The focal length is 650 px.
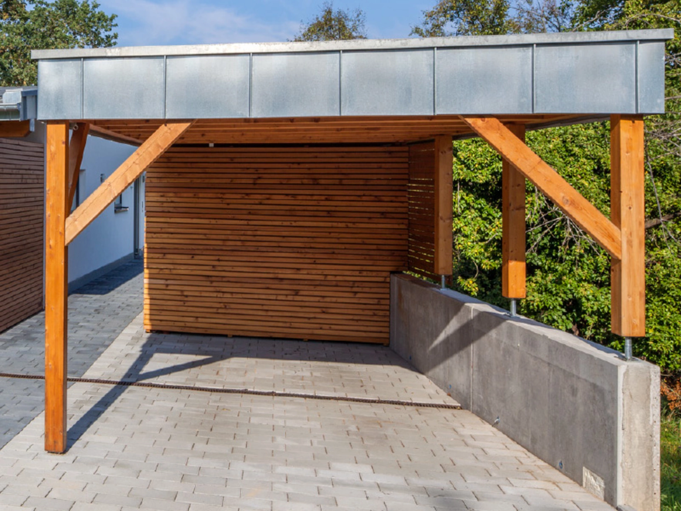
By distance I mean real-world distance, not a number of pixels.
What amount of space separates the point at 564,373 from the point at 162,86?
4104mm

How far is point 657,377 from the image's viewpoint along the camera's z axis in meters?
4.49

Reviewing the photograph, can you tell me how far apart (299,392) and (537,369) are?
9.62ft

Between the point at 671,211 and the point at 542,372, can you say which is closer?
the point at 542,372

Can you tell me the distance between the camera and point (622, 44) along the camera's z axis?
4938 mm

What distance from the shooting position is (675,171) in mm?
13656

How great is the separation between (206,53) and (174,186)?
16.7 feet

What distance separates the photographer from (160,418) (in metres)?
6.36

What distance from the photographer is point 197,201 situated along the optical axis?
10.2 meters

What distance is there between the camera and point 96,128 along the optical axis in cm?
701

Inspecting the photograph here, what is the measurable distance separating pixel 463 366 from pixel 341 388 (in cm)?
149

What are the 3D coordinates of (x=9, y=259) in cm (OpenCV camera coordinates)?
(-511, 6, 998)

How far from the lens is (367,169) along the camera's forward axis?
10.0m

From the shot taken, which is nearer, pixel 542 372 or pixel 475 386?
pixel 542 372

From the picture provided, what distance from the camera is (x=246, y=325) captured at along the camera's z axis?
1025 centimetres

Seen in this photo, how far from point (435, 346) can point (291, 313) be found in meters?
2.86

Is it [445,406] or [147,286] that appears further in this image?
[147,286]

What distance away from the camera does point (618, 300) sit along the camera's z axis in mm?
4867

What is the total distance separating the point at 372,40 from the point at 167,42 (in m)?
64.0

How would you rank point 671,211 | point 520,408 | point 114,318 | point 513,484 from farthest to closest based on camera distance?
point 671,211, point 114,318, point 520,408, point 513,484

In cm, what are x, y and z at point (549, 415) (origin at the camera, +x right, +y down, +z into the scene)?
(176, 135, 547)

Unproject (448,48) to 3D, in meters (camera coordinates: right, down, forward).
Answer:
(0.87, -1.68, 5.25)

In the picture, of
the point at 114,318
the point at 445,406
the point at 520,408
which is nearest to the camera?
the point at 520,408
